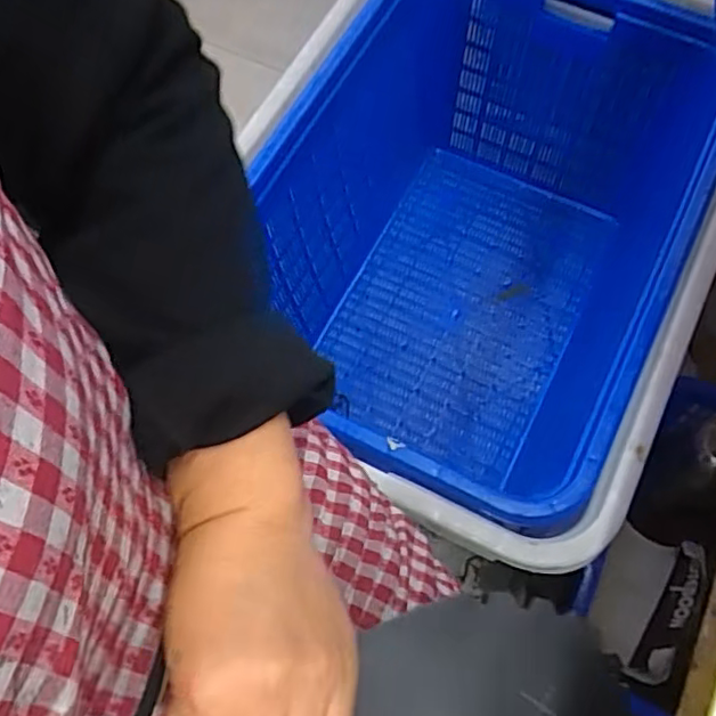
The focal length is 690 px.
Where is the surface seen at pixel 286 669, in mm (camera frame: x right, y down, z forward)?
(-28, 121, 264)

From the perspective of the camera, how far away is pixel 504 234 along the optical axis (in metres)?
1.251

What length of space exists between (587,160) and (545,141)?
8.1 centimetres

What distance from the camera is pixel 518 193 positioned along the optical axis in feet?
4.202

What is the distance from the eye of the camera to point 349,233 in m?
1.167

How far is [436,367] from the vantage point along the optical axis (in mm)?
1144

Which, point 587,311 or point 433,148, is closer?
point 587,311

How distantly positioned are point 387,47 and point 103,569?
956mm

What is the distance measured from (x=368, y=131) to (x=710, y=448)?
678 millimetres

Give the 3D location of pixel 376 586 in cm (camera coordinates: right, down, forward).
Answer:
(1.1, 13.1, 38.7)

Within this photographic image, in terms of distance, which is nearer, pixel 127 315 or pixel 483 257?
pixel 127 315

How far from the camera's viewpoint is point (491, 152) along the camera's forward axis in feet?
4.199

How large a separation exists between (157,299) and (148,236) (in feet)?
0.088

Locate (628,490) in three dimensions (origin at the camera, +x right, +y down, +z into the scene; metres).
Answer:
(0.266, 0.130, 0.655)

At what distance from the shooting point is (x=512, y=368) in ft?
3.731

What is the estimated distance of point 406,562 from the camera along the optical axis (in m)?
0.418

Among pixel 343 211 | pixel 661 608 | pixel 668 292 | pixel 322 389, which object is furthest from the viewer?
pixel 343 211

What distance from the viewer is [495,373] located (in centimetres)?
113.0

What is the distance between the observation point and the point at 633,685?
0.761 m

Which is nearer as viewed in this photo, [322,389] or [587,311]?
[322,389]

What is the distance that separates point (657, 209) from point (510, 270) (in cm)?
27.0

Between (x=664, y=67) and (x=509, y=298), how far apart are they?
1.373ft

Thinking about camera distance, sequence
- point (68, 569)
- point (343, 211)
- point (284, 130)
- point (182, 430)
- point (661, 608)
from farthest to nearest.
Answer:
point (343, 211) > point (284, 130) > point (661, 608) > point (182, 430) > point (68, 569)
